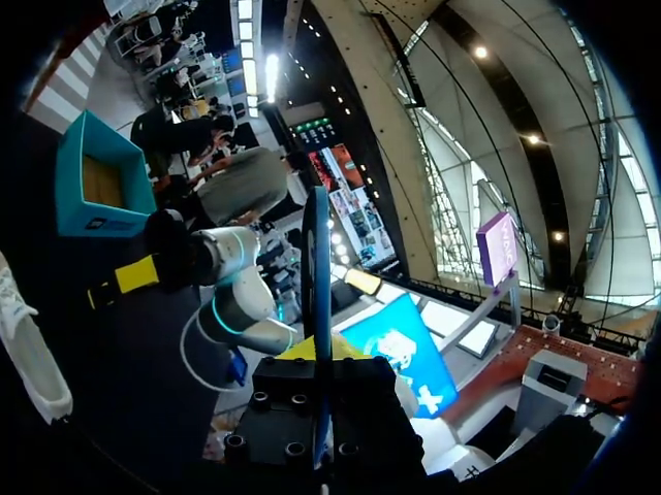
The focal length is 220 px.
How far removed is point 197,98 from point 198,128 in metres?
3.131

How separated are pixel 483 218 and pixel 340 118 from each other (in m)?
5.463

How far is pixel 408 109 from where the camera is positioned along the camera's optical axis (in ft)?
17.539

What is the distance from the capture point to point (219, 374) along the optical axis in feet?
2.285

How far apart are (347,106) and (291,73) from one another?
2.234 meters

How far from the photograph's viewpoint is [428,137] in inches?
215.10

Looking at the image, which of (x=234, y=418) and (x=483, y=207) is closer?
(x=234, y=418)

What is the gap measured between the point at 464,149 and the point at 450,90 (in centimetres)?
163.6

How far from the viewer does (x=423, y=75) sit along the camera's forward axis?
12.997 ft

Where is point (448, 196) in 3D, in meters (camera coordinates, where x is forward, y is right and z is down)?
(5.572, 3.521, -1.650)

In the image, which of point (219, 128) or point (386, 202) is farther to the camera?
point (386, 202)

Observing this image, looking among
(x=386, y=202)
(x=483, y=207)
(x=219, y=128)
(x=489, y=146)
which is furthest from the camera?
(x=386, y=202)

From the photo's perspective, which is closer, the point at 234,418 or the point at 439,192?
the point at 234,418

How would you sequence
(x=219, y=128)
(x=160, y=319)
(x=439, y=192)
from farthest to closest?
(x=439, y=192) > (x=219, y=128) > (x=160, y=319)

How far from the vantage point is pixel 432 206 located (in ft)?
20.046

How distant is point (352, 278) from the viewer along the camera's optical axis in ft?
19.920

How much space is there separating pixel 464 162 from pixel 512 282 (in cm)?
434.0

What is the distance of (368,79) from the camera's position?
495.2cm

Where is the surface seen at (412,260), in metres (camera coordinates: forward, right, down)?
(6.493, 2.627, 0.243)

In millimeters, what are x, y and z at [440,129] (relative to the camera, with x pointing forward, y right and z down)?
(4864, 3157, -3483)

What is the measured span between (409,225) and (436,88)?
4.189 meters

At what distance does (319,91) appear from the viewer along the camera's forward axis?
6.131 m

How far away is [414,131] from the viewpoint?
5.670 metres
